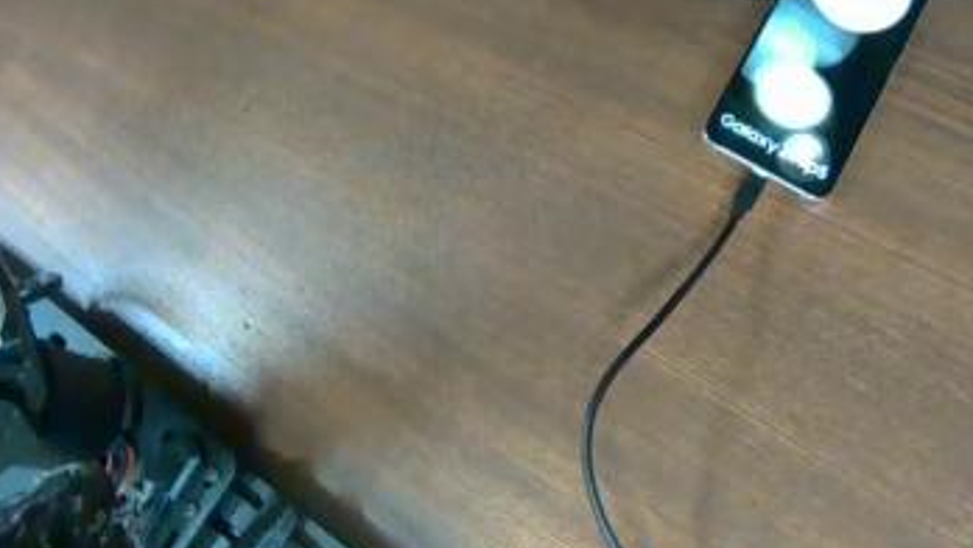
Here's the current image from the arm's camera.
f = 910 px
lateral offset of the phone at (806, 88) from the gripper fingers in centimeters? No need to be exact. Leave out the unit. Count right as positive.
=> 12
Tell me the along-axis distance from the gripper's tips to the phone at (806, 88). Report lengths in centimeters. No need to be exact. Leave out the unit.
=> 38
